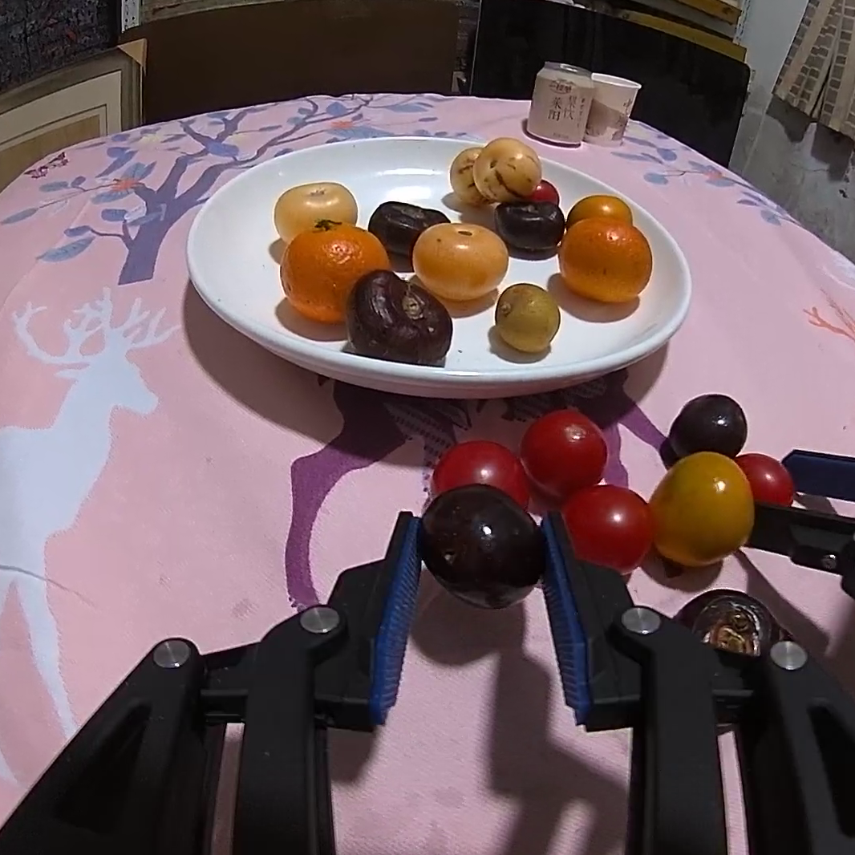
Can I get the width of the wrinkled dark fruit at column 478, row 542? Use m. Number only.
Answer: 0.031
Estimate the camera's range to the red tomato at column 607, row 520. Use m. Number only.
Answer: 0.138
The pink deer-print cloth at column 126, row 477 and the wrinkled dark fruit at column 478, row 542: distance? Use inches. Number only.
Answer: 5.2
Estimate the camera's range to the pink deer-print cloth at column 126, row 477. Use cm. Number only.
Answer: 14.3
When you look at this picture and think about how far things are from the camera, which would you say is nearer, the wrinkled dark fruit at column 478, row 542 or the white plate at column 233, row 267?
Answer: wrinkled dark fruit
